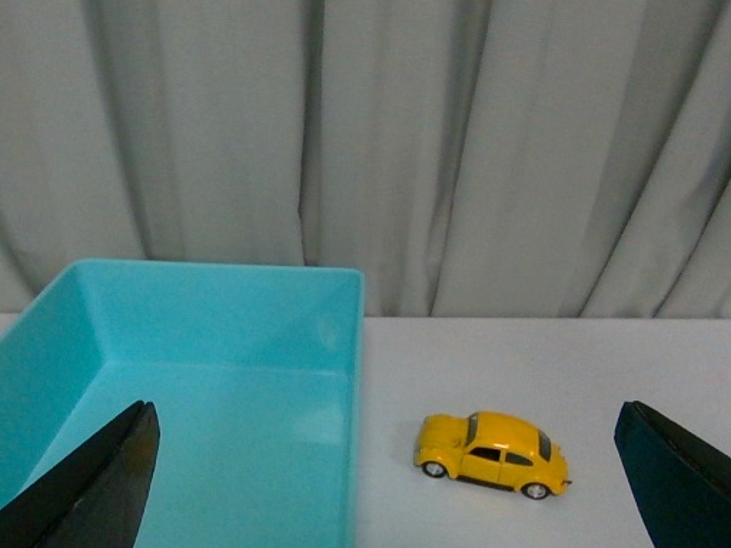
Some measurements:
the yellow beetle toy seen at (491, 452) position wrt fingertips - 102 millimeters to the right, 220 millimeters down, 199 millimeters forward
